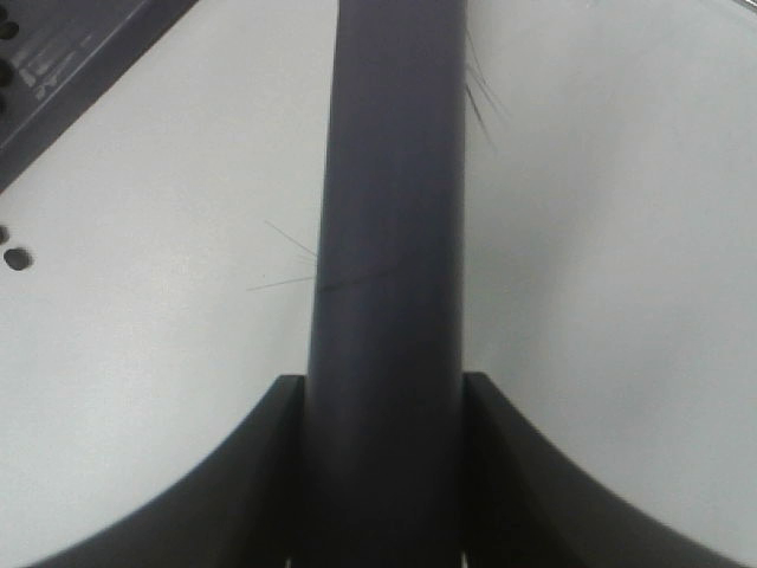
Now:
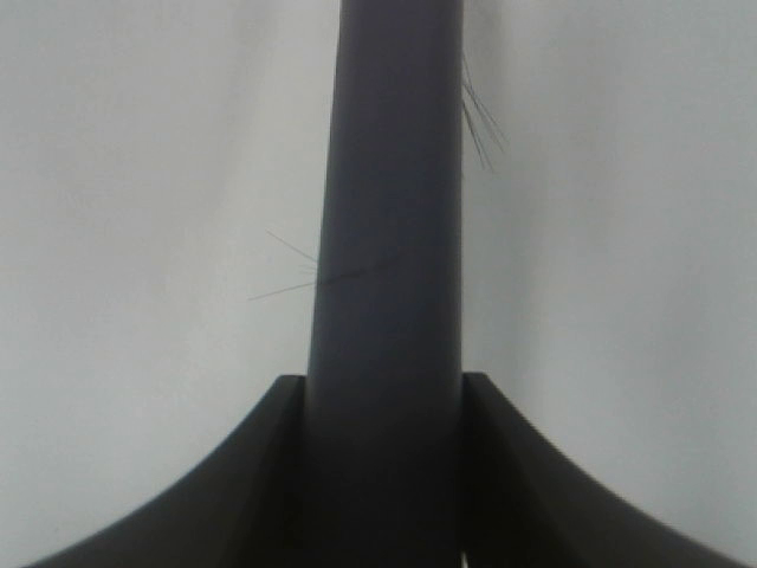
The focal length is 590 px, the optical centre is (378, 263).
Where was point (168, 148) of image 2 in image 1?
[610, 256]
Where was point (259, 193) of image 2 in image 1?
[681, 340]
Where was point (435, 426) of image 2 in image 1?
moved
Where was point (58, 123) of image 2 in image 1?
[512, 184]
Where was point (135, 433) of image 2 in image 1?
hidden
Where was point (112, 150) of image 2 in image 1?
[554, 235]
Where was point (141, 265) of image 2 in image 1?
[532, 367]
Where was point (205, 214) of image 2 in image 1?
[617, 340]
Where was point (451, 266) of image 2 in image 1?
moved
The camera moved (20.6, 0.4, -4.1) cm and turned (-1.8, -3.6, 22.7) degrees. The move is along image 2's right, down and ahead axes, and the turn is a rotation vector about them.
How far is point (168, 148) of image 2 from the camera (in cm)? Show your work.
Same point in image 1: (610, 256)
Lens distortion: small
Corrected for the turn = (610, 256) rotated by (1.8, 3.6, -22.7) degrees = (629, 138)
Parallax in x = 629 - 168 = 461 px
Pixels from centre = 629 - 378 = 251 px
Depth = (focal length * move right - pixels from centre * move ahead) / parallax = (590 * 20.6 - 251 * (-4.1)) / 461 = (12154 - (-1029.1)) / 461 = 13183.1 / 461 = 28.6 cm
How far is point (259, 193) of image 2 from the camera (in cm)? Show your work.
Same point in image 1: (681, 340)
Lens distortion: small
Corrected for the turn = (681, 340) rotated by (1.8, 3.6, -22.7) degrees = (731, 190)
Parallax in x = 731 - 259 = 472 px
Pixels from centre = 731 - 378 = 353 px
Depth = (focal length * move right - pixels from centre * move ahead) / parallax = (590 * 20.6 - 353 * (-4.1)) / 472 = (12154 - (-1447.3)) / 472 = 13601.3 / 472 = 28.8 cm
